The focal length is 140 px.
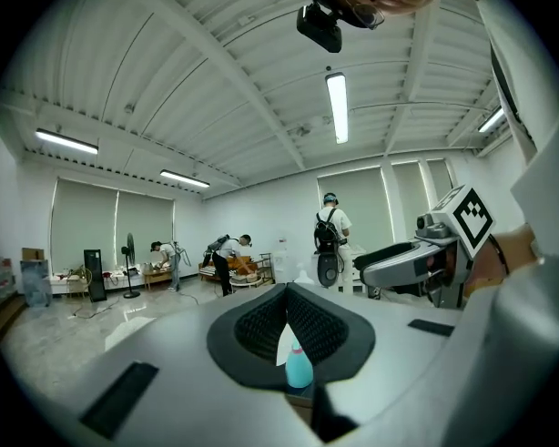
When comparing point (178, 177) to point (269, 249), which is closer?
point (178, 177)

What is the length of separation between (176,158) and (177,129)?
0.681 meters

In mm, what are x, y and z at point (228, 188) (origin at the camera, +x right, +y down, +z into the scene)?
(-1603, -1071, 4052)

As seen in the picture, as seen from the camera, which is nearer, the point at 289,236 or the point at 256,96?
the point at 256,96

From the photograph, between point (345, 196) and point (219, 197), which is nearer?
point (345, 196)

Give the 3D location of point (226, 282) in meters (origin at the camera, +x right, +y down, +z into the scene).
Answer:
(-1.023, 1.143, 2.446)

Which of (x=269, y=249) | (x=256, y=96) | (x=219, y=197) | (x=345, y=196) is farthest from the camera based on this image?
(x=219, y=197)

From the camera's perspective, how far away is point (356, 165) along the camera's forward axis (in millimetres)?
2881

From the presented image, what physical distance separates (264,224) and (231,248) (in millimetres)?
1306

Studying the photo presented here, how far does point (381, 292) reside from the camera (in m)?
1.945

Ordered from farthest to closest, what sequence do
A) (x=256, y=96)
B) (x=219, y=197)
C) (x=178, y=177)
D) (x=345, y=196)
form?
1. (x=219, y=197)
2. (x=345, y=196)
3. (x=178, y=177)
4. (x=256, y=96)

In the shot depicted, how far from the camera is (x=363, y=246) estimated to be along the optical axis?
279.8 cm

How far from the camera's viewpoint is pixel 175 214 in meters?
3.718

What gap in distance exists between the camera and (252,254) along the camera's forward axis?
12.216 ft

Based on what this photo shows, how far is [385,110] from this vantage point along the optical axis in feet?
4.517

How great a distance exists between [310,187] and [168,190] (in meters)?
4.203

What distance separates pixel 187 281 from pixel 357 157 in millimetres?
5496

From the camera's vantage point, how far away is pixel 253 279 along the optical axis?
7.608ft

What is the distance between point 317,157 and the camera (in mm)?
2893

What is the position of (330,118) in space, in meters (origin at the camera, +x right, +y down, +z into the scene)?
(0.648, -1.350, 1.439)

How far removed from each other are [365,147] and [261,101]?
243.1 centimetres

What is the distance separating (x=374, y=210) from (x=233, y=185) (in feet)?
11.885

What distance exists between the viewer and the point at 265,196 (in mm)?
3689
